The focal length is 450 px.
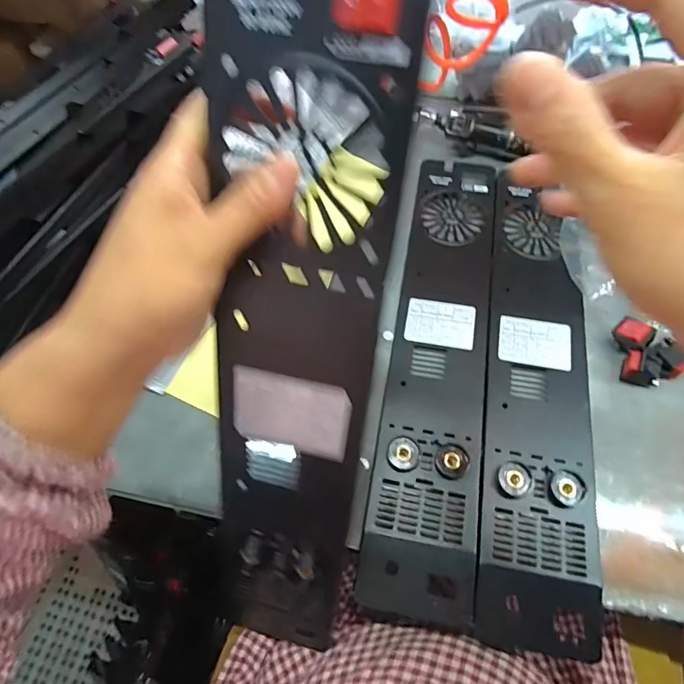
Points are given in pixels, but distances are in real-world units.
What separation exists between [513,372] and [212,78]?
0.369 meters

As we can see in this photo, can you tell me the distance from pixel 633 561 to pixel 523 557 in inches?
3.71

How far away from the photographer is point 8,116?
1.430ft

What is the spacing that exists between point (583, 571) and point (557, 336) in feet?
0.696

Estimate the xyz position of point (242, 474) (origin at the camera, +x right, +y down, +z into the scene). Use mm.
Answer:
(-68, 91, 319)

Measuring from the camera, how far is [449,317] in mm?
475

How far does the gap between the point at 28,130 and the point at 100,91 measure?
0.085 metres

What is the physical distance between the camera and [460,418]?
0.430 meters

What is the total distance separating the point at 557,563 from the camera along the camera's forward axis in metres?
0.370

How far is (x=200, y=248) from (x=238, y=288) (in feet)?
0.188

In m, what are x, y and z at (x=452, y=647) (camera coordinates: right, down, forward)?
(0.091, 0.247, 0.374)

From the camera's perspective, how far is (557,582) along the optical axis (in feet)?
1.192

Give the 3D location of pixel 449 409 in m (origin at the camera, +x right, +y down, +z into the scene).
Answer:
(0.106, 0.064, 0.435)

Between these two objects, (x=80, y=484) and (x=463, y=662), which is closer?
(x=80, y=484)

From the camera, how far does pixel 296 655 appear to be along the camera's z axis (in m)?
0.421

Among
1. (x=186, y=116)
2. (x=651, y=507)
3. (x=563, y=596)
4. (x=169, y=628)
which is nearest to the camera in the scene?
(x=186, y=116)

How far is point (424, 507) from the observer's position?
1.303ft

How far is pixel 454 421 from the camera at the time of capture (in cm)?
42.9

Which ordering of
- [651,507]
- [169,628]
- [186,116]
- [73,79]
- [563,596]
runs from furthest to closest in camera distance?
[169,628]
[73,79]
[651,507]
[563,596]
[186,116]

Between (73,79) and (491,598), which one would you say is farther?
(73,79)

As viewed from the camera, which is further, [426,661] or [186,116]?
[426,661]

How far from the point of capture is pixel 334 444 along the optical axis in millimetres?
278

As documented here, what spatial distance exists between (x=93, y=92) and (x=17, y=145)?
10.1 centimetres
